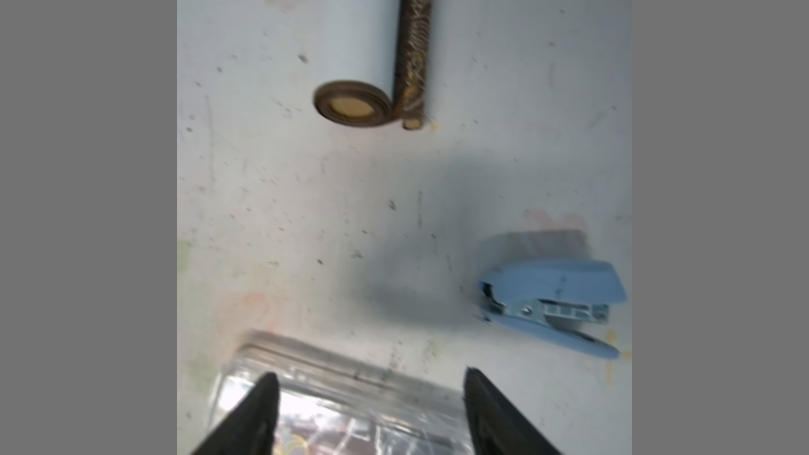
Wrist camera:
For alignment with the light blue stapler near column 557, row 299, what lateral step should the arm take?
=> 9 centimeters right.
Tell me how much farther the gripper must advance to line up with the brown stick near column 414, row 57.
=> 9 centimeters.
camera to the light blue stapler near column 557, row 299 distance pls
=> 12 centimeters.
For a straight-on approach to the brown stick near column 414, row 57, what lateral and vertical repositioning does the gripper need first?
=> 3 centimeters right, 11 centimeters up.
